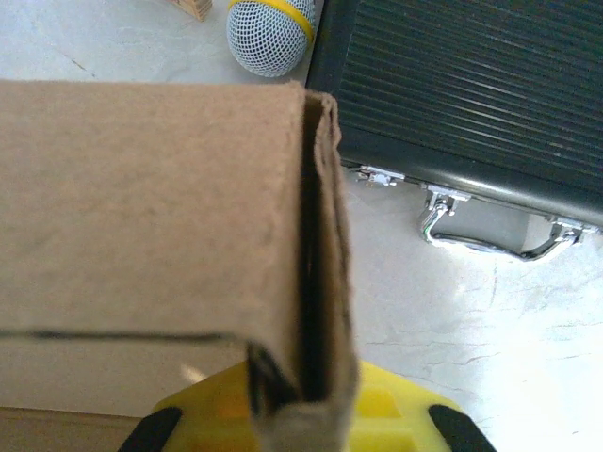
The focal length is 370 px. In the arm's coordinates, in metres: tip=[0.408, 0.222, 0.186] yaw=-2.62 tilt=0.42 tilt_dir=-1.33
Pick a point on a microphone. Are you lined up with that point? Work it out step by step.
Microphone: pixel (270, 33)
Going straight down, the gripper lands at: (272, 264)
Offset right in the image ≈ -0.001 m
Offset up in the image ≈ 0.134 m
Image right, in the arm's axes = (cos(yaw), sin(yaw)) = (cos(-2.62), sin(-2.62)) = (-0.867, -0.498)
Image up, in the arm's axes = (-sin(yaw), cos(yaw)) = (0.498, -0.867)
Move = offset right × image right + offset up × image up = -0.001 × (-0.867, -0.498) + 0.134 × (0.498, -0.867) = (0.068, -0.116) m
Goal = tip + move = (0.408, 0.222) + (0.068, -0.116) = (0.476, 0.106) m
Length of the move = √(0.068² + (-0.116)²) = 0.134 m
Lined up (within 0.02 m)? 0.134 ≥ 0.02, so no
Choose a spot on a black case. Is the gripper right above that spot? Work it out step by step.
Black case: pixel (472, 86)
Going straight down, the gripper lands at: (272, 264)
Offset right in the image ≈ 0.103 m
Offset up in the image ≈ 0.103 m
Image right, in the arm's axes = (cos(yaw), sin(yaw)) = (cos(-2.62), sin(-2.62)) = (-0.867, -0.498)
Image up, in the arm's axes = (-sin(yaw), cos(yaw)) = (0.498, -0.867)
Move = offset right × image right + offset up × image up = 0.103 × (-0.867, -0.498) + 0.103 × (0.498, -0.867) = (-0.038, -0.141) m
Goal = tip + move = (0.408, 0.222) + (-0.038, -0.141) = (0.370, 0.081) m
Length of the move = √((-0.038)² + (-0.141)²) = 0.146 m
Lined up (within 0.02 m)? 0.146 ≥ 0.02, so no
